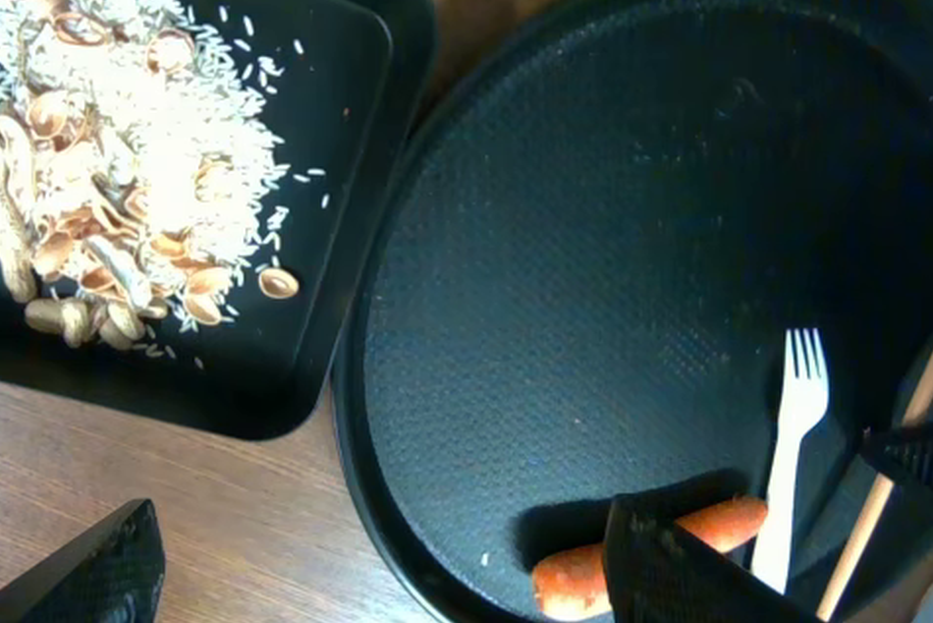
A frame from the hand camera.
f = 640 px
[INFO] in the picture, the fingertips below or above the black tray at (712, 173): Below
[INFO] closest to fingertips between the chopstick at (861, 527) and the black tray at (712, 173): The black tray
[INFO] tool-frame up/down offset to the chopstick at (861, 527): Down by 189 mm
